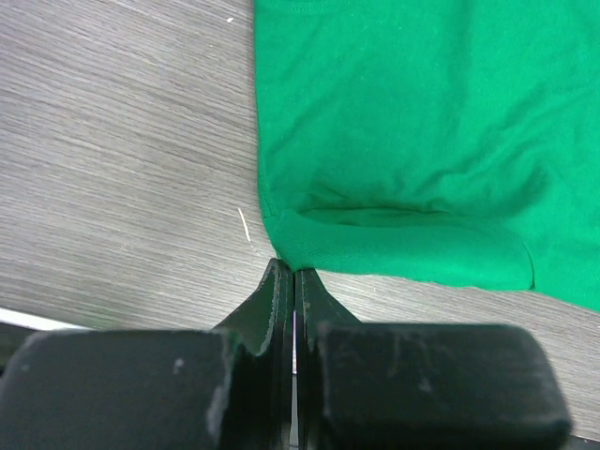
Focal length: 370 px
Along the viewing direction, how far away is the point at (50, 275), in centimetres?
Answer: The camera is 23.5 cm from the point at (50, 275).
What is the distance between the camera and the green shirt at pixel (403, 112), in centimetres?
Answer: I'd say 24.3 cm.
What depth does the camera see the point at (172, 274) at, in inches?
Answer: Its depth is about 9.7 in.
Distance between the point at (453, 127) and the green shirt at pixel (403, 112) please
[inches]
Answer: That's roughly 1.5 in.
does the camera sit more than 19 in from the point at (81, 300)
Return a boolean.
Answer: false
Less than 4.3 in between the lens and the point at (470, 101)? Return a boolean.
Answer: false
